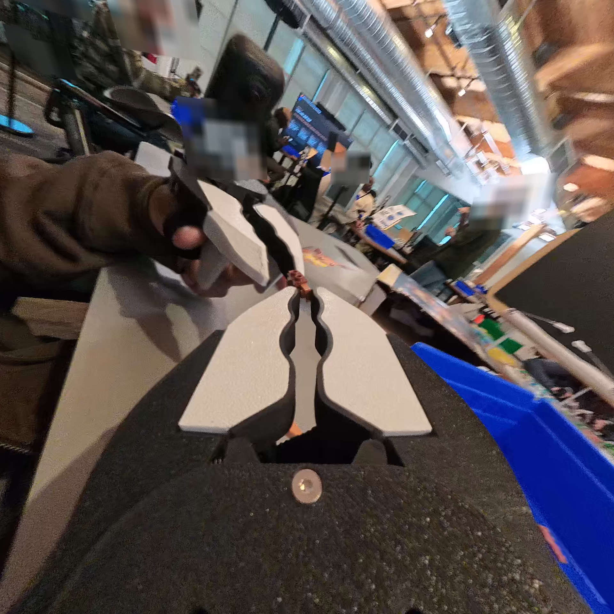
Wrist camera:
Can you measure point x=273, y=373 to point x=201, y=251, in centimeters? My estimate is 14.0 cm.
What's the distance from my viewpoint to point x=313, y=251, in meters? The depth is 0.426 m.
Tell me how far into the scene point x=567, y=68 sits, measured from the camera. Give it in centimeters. Estimated at 285.0 cm.
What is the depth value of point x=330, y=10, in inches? It's 155.7 in away.
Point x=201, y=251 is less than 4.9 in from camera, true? No.
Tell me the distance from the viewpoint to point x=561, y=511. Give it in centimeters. It's 30.4 cm away.
